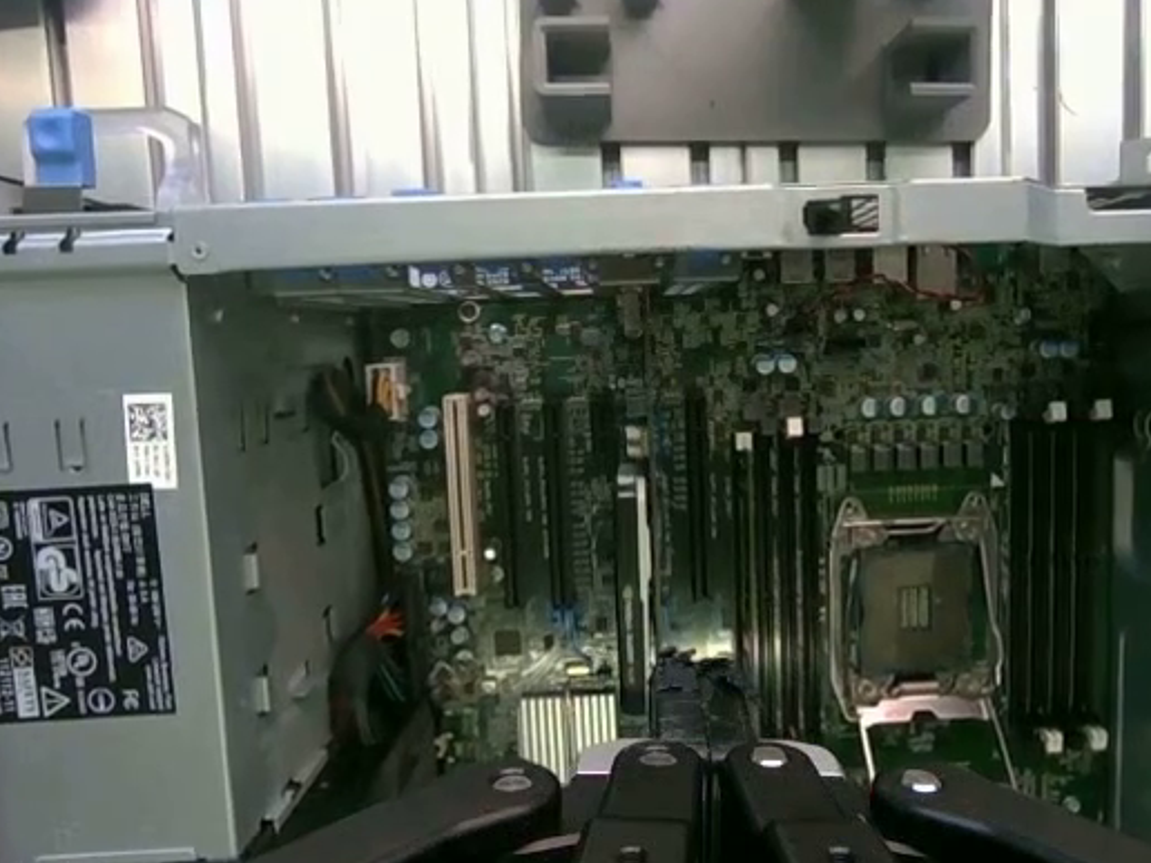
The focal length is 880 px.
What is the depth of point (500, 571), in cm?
39.1
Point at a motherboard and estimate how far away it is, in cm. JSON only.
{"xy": [717, 498], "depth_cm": 39.1}
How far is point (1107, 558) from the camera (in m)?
0.400
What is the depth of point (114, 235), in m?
0.228
